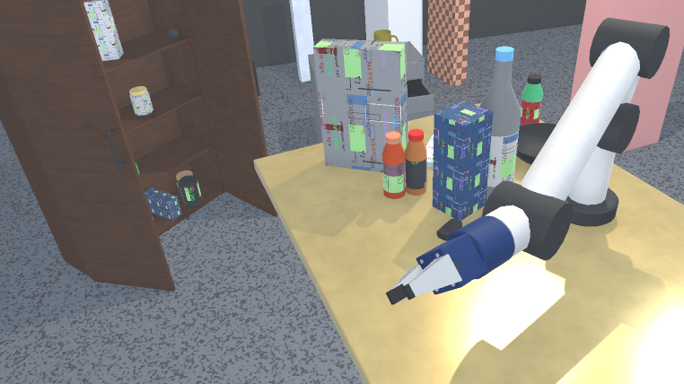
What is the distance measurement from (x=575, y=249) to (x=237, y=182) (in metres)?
1.80

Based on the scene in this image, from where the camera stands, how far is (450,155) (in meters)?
1.00

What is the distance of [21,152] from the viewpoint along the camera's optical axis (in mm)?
1965

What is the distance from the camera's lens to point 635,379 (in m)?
0.74

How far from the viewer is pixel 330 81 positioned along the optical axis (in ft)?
3.74

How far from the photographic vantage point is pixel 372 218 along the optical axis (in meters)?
1.08

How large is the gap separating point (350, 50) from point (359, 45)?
0.02 metres

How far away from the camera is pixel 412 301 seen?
889mm

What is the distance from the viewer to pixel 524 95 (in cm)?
128.0

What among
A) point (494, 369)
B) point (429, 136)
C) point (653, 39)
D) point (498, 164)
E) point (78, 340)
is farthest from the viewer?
point (78, 340)

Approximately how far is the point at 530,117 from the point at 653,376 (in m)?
0.69

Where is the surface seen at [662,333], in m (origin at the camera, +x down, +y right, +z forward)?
(0.203, 0.460, 0.801)

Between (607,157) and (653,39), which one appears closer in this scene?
(653,39)

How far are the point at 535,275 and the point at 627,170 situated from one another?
6.336 ft

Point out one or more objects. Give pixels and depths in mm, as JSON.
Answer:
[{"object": "bottle", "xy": [393, 167], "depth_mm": 1089}, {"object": "box", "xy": [460, 159], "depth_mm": 981}, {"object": "plug", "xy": [449, 229], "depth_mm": 1009}]

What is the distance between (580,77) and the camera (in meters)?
2.45

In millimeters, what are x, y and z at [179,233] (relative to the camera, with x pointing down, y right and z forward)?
(182, -712, 2397)

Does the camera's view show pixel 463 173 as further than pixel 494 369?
Yes
